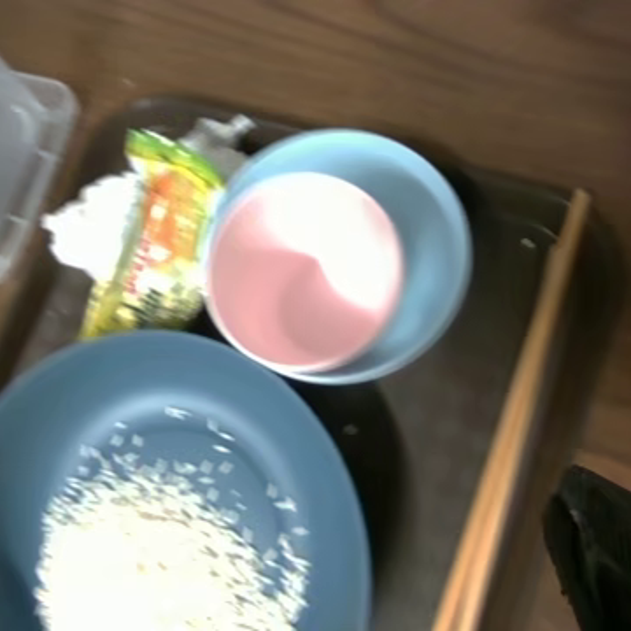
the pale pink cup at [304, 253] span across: 75 mm
